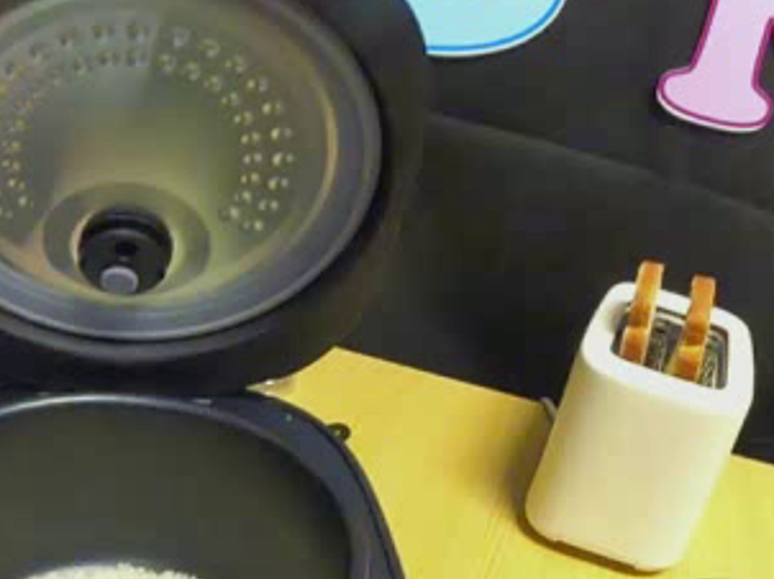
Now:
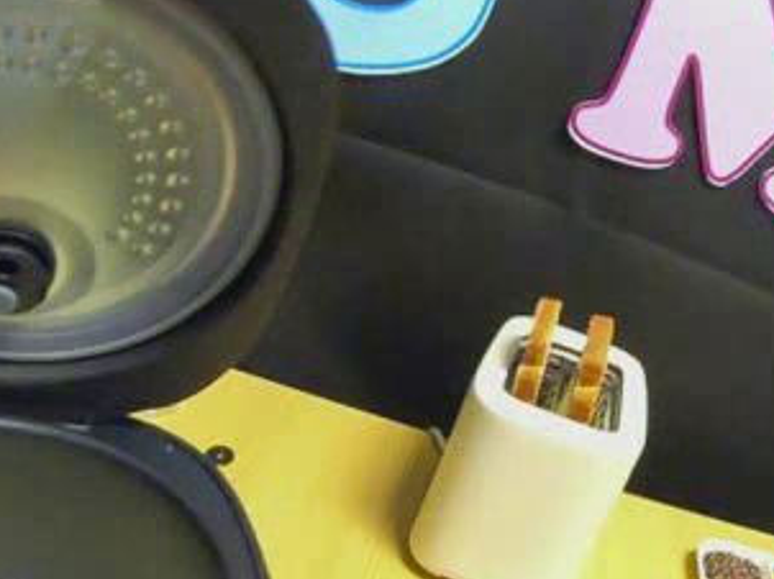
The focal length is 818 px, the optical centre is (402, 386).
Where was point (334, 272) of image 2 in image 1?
[439, 248]
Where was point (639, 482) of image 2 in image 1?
[749, 444]
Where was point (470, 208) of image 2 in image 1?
[567, 179]
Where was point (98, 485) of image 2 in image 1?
[223, 455]
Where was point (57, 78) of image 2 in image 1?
[161, 69]
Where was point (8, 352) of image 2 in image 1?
[131, 332]
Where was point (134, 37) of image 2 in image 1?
[231, 26]
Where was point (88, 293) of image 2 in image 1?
[204, 271]
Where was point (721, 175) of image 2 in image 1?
out of view
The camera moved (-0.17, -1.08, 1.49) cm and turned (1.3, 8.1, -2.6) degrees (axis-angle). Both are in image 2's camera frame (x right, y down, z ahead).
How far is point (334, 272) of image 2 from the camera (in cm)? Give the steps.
In image 1: (439, 248)
Lens distortion: too large to triangulate
Depth by eye ≈ 79.7 cm
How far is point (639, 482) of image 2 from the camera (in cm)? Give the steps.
In image 1: (749, 444)
Lens distortion: too large to triangulate
Depth by eye ≈ 85.3 cm
